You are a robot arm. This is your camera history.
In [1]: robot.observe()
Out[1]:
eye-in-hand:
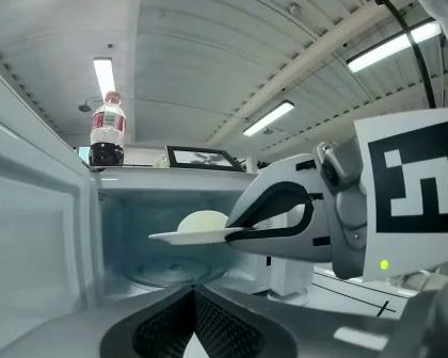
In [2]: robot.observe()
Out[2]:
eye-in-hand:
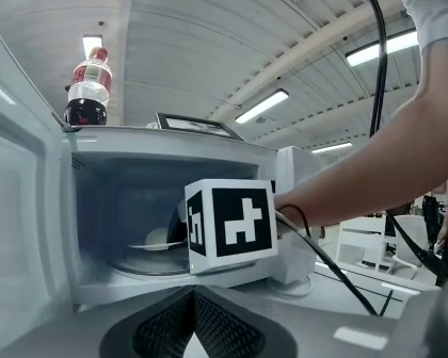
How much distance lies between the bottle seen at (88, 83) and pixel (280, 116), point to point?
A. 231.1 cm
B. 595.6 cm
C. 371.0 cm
C
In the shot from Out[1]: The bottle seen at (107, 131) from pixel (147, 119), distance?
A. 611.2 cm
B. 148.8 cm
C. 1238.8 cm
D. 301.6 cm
D
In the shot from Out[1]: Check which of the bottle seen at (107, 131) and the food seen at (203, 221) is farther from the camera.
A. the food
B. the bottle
B
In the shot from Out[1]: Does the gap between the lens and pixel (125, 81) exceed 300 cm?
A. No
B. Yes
A
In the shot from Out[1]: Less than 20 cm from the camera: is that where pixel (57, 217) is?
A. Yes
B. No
A
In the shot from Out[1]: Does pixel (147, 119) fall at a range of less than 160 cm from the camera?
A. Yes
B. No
B
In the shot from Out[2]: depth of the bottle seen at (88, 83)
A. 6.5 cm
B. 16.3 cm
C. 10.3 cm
B
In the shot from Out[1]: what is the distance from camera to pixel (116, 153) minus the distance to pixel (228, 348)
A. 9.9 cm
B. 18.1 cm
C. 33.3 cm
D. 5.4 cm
B
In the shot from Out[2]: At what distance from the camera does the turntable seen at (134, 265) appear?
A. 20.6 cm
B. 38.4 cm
A
